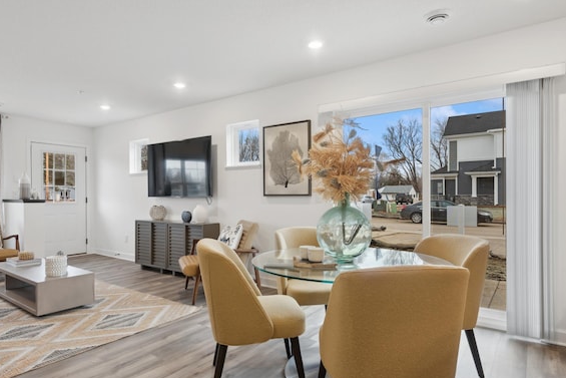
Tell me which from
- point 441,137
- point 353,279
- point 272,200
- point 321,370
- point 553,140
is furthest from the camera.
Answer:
point 272,200

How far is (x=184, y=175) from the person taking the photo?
5267 mm

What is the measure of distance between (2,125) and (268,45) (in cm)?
507

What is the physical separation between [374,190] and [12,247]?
545 cm

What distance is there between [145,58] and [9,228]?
13.4ft

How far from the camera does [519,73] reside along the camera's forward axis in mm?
2960

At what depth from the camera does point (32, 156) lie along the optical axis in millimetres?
6102

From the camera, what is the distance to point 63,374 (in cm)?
224

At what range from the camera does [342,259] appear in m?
2.31

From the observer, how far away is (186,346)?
2701 millimetres

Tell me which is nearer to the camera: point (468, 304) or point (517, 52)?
point (468, 304)

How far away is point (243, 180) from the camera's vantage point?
4.77m

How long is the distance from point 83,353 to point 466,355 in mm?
2769

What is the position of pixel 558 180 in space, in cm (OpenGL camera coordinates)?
(212, 6, -286)

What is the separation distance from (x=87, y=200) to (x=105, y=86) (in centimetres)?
333

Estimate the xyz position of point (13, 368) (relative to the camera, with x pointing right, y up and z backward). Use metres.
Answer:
(-1.79, -1.19, -2.29)

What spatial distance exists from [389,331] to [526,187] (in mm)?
2252

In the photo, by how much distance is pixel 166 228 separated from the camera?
16.7 feet

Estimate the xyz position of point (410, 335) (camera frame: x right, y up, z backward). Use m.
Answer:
(0.49, -0.56, -1.39)

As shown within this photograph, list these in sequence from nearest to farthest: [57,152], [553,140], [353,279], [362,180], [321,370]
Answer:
[353,279]
[321,370]
[362,180]
[553,140]
[57,152]

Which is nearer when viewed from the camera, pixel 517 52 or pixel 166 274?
pixel 517 52

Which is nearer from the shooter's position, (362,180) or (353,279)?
(353,279)

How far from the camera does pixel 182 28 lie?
2.89 m
